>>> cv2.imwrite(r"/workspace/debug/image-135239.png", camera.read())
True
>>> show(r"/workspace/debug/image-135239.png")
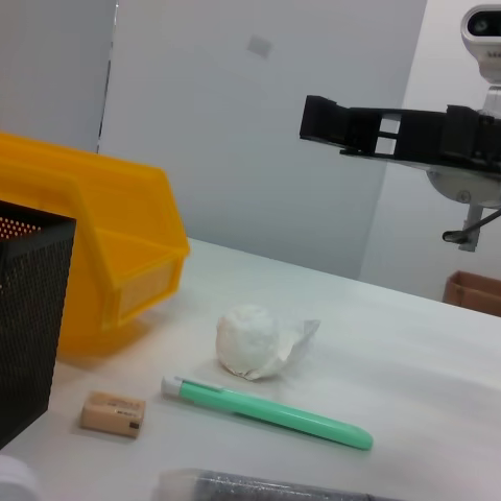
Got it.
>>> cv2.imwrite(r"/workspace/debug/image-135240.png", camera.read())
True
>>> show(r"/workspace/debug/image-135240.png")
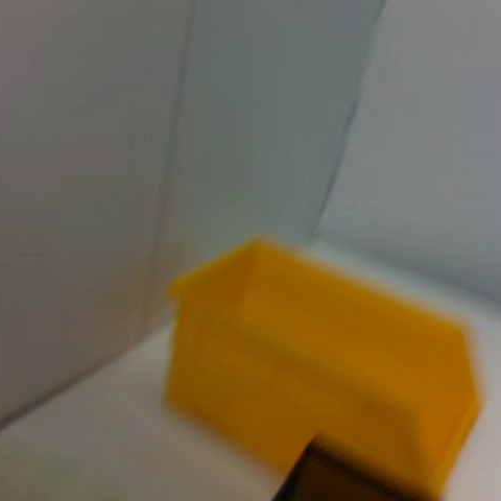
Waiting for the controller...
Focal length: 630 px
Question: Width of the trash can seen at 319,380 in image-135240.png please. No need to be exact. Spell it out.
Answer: Nine inches.

